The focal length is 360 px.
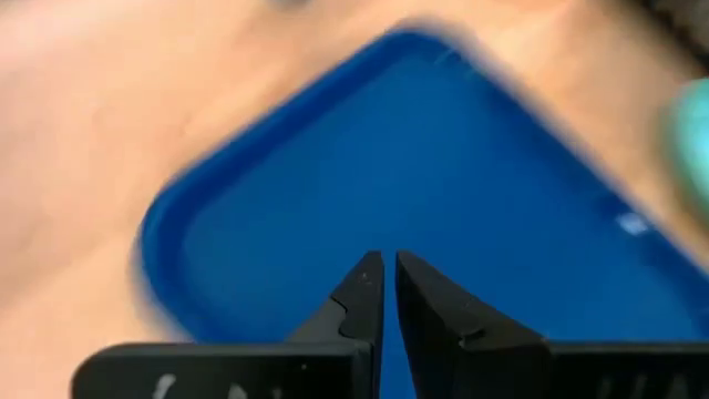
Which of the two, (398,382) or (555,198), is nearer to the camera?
(398,382)

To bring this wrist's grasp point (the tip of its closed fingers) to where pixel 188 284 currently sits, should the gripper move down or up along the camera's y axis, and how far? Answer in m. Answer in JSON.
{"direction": "down", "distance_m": 0.032}

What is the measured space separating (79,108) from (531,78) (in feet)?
1.21

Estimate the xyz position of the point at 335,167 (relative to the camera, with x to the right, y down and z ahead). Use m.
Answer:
(-0.017, -0.027, 0.274)

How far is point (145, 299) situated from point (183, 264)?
0.097ft

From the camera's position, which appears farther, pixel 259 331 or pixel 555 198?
pixel 555 198

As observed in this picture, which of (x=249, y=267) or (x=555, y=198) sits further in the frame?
(x=555, y=198)

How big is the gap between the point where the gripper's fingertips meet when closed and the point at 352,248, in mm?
152

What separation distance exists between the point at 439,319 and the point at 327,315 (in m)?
0.02

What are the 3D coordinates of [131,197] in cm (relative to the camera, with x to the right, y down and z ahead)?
(-14.7, -0.3, 23.1)

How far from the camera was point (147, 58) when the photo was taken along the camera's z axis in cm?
25.9

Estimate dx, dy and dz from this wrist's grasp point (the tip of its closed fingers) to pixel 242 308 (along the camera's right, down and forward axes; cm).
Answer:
(-8.4, 4.8, 11.9)

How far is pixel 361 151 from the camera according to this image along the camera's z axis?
284mm

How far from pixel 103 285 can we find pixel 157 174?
0.249 ft

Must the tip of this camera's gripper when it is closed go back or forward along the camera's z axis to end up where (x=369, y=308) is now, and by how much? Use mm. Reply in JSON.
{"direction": "back", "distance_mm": 43}

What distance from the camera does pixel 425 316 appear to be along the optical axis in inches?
2.79

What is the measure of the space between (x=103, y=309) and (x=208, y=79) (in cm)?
17.1

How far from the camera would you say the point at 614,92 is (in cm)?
35.0

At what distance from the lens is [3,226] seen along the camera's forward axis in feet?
0.68

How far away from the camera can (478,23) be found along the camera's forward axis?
13.53 inches

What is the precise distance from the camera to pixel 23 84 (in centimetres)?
23.1

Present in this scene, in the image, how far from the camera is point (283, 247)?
0.25 m

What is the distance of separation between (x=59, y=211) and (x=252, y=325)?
0.451 feet

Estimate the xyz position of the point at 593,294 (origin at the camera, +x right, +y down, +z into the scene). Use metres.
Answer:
(0.192, 0.074, 0.289)

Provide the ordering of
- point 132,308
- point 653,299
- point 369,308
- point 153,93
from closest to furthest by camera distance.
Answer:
point 369,308, point 132,308, point 153,93, point 653,299

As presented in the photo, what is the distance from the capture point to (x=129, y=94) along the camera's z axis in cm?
24.8

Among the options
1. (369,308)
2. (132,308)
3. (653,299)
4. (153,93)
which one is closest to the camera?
(369,308)
